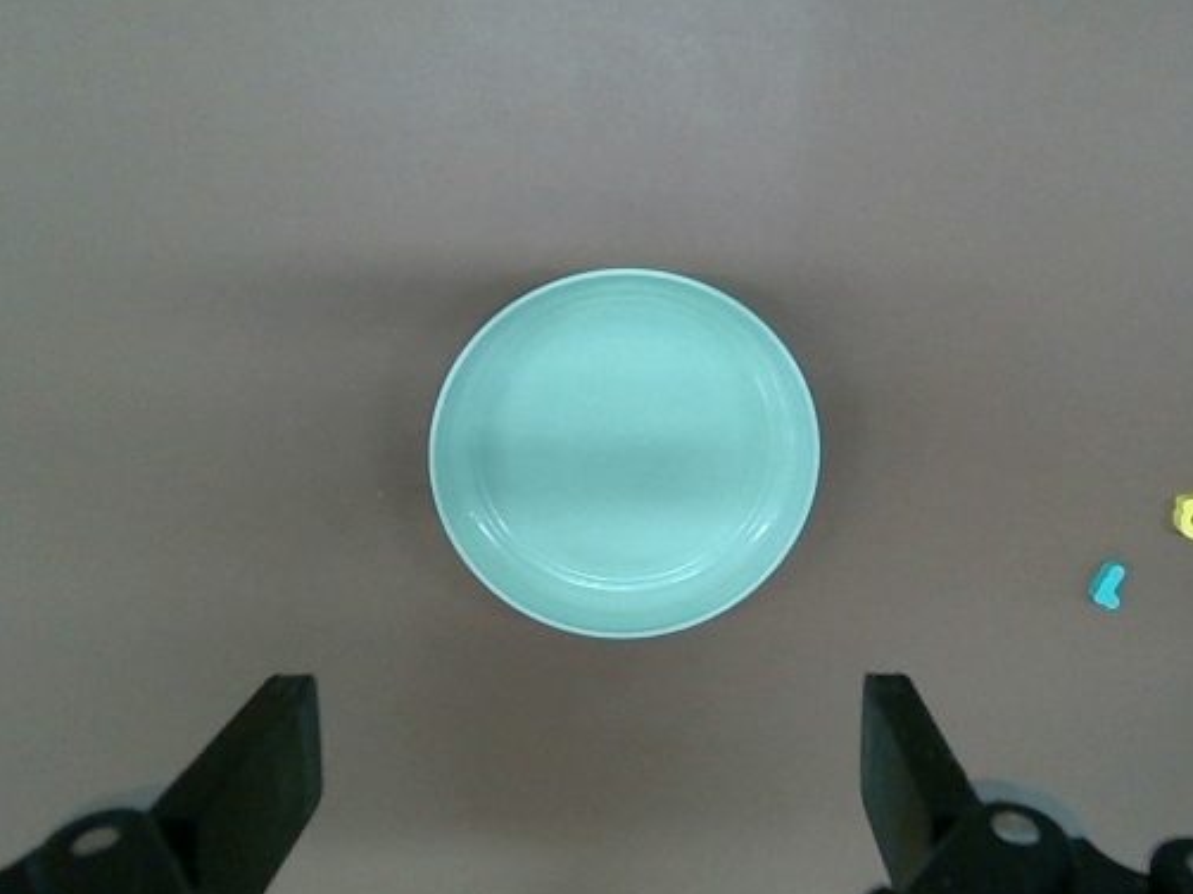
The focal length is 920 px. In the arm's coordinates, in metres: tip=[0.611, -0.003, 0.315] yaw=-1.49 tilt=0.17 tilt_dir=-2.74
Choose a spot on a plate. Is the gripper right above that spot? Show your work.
Plate: at (626, 436)
Spot straight below the gripper: (597, 317)
Gap right in the picture ~ 0.013 m
Gap up in the picture ~ -0.065 m
Picture right, in the arm's axes = (cos(yaw), sin(yaw)) = (cos(-1.49), sin(-1.49)) = (0.081, -0.997)
Picture up, in the arm's axes = (-sin(yaw), cos(yaw)) = (0.997, 0.081)
Move = gap right * picture right + gap up * picture up = 0.013 * (0.081, -0.997) + (-0.065) * (0.997, 0.081) = (-0.064, -0.018) m
Goal = tip + move = (0.611, -0.003) + (-0.064, -0.018) = (0.547, -0.021) m
Distance to move = sqrt((-0.064)**2 + (-0.018)**2) = 0.066 m
Lined up (within 0.02 m)? 0.066 >= 0.02, so no
